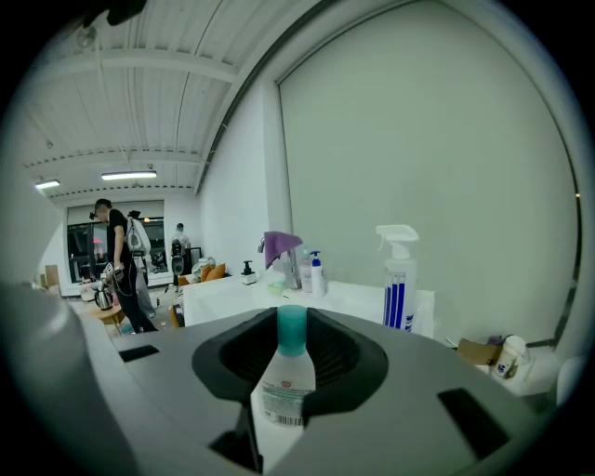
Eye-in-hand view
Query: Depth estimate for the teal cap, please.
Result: About 9.4 cm from the camera.
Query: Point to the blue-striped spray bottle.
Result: (399,280)
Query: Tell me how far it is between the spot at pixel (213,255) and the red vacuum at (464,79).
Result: I don't see a red vacuum.
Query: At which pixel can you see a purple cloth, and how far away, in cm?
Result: (280,246), 56.5 cm
